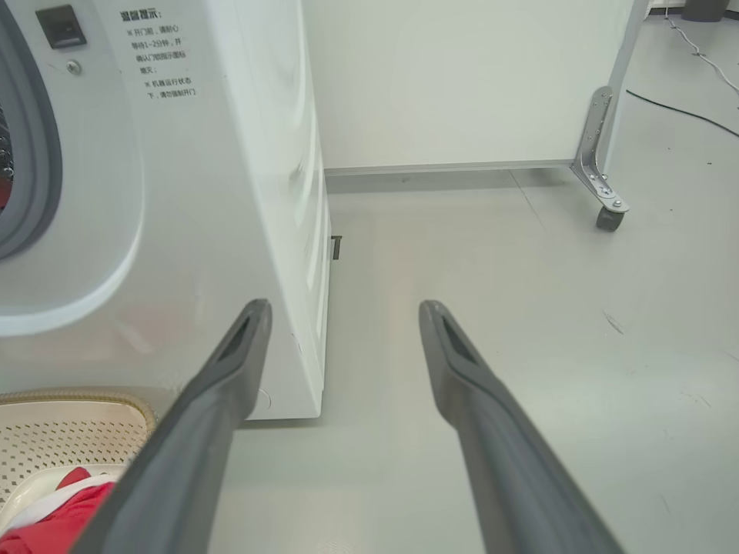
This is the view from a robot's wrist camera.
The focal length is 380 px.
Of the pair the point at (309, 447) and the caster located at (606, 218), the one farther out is the caster located at (606, 218).
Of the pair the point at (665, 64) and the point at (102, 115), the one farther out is the point at (665, 64).
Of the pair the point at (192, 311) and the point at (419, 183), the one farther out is the point at (419, 183).
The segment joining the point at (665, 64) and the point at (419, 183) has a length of 1380 millimeters.
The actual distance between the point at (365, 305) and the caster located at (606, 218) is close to 515 millimeters.
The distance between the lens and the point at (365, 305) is 657 millimeters.
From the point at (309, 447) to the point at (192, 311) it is 251 millimeters.
